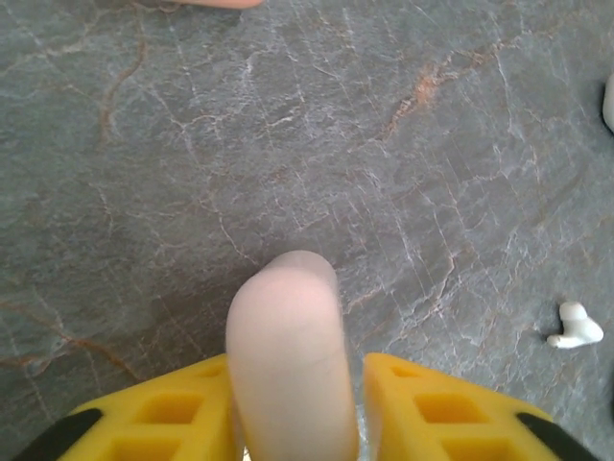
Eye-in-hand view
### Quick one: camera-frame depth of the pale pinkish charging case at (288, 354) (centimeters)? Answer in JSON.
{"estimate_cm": 6.0}

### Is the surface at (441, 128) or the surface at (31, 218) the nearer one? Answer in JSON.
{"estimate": "surface at (31, 218)"}

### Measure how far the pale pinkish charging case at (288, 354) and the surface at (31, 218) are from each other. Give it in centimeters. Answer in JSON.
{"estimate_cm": 7.0}

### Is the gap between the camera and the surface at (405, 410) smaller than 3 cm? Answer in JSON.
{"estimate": false}

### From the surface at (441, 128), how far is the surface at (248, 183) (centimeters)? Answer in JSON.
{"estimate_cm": 9.5}

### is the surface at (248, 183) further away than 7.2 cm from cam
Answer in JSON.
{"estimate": true}

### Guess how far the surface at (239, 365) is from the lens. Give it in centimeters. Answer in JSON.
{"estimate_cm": 6.2}

